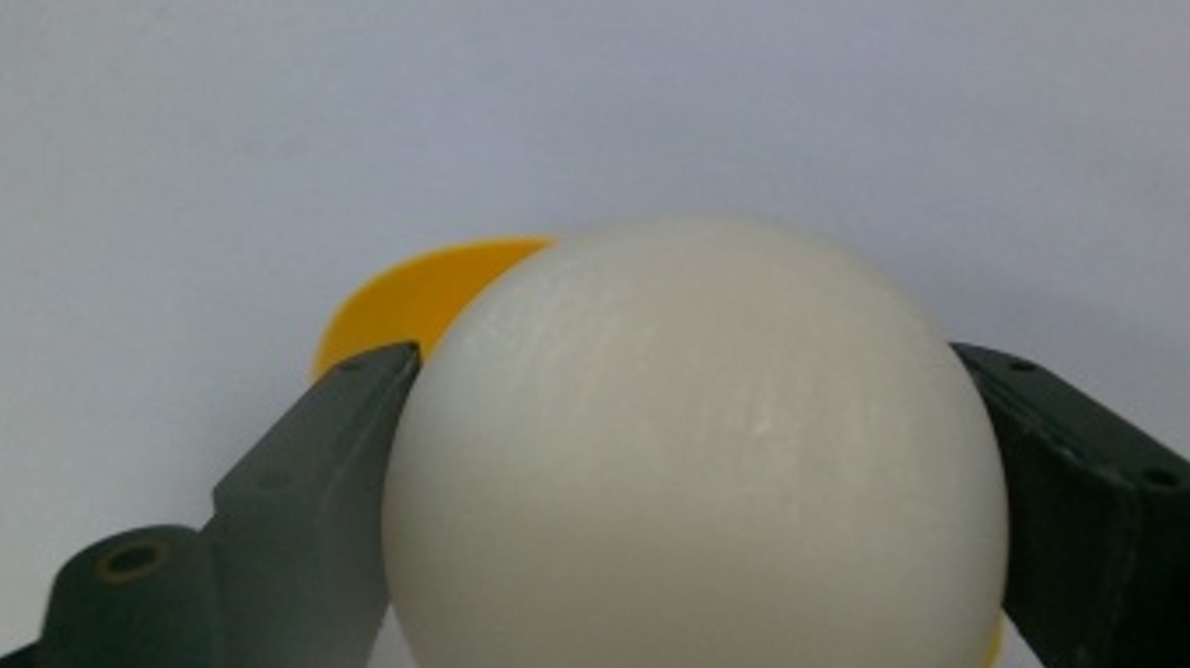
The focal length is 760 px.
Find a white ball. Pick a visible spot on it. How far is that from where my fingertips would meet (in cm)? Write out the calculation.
Where the fingertips would meet: pixel (670, 400), depth: about 11.2 cm
White ball: pixel (698, 529), depth: about 6.4 cm
Ahead = object depth - fingertip depth = 6.4 - 11.2 = -4.8 cm
Right of the fingertips: about -0.2 cm
Down from the fingertips: about 0.7 cm
Total distance = sqrt(ahead^2 + right^2 + down^2) = sqrt((-4.8)^2 + (-0.2)^2 + 0.7^2) = 4.9 cm
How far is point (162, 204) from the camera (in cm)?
24.0
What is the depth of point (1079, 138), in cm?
20.7
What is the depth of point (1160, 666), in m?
0.068
